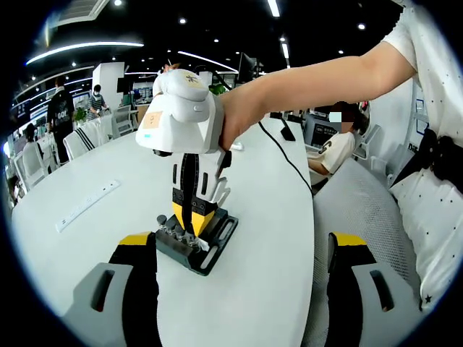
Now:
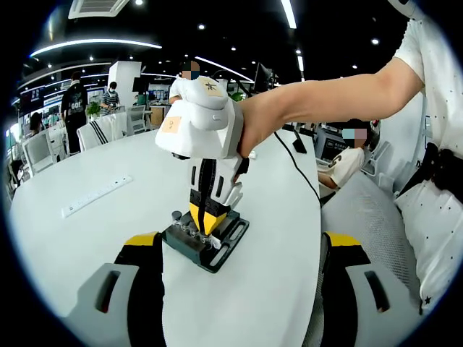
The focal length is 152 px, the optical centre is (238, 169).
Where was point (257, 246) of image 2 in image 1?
[248, 244]
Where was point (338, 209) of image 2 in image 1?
[331, 198]
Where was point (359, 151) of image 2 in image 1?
[349, 136]
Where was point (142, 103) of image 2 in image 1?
[127, 103]
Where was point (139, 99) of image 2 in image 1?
[124, 99]
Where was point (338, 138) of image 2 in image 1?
[327, 123]
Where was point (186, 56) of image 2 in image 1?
[168, 51]
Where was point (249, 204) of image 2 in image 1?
[238, 200]
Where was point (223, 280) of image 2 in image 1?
[216, 283]
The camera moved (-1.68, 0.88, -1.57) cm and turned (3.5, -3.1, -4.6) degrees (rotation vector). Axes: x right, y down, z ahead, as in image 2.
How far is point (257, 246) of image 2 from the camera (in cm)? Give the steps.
Match in image 1: (248, 244)
Lens distortion: too large to triangulate
Depth ≈ 27.3 cm
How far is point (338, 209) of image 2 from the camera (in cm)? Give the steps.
Match in image 1: (331, 198)
Lens distortion: too large to triangulate
Depth ≈ 32.0 cm
